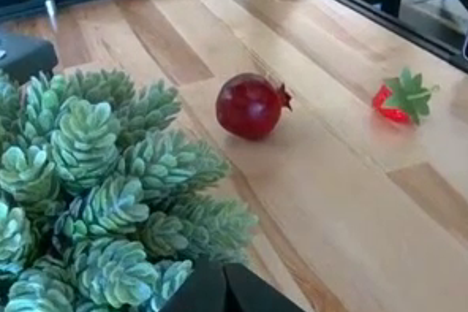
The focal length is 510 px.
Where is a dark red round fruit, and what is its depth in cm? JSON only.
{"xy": [253, 103], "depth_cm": 38.3}
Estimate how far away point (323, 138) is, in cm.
39.8
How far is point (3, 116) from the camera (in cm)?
18.4
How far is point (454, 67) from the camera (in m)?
0.46
